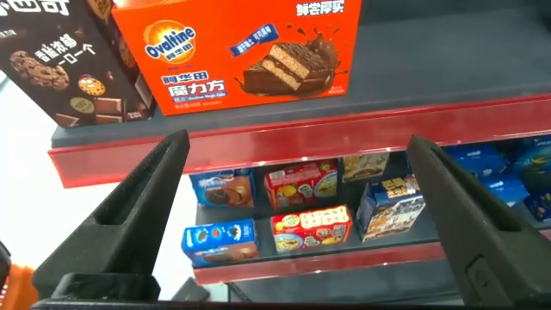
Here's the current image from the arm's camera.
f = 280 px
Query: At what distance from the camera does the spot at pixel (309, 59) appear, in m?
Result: 0.236m, roughly.
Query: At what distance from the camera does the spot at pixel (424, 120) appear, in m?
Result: 0.258m, roughly.
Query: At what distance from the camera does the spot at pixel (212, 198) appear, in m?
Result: 0.644m, roughly.
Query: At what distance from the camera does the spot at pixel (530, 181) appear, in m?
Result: 0.618m, roughly.
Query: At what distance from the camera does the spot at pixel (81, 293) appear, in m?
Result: 0.063m, roughly.
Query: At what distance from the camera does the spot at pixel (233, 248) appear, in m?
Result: 0.527m, roughly.
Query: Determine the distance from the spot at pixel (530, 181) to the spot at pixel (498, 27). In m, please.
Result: 0.474m
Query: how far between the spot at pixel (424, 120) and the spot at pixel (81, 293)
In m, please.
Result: Around 0.274m, point to point.
